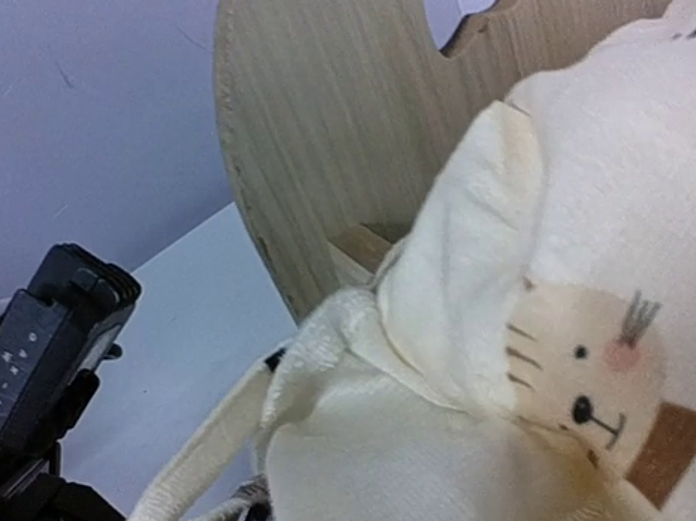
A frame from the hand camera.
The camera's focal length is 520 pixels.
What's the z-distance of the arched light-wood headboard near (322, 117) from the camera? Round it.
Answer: 15 centimetres
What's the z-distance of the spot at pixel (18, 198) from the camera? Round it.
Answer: 39 centimetres
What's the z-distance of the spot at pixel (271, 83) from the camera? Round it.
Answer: 14 centimetres
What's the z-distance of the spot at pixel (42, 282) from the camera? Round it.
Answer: 10 centimetres
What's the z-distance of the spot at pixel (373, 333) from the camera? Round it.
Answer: 11 centimetres
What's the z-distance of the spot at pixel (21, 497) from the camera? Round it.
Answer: 12 centimetres
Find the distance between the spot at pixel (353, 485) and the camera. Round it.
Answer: 8 centimetres
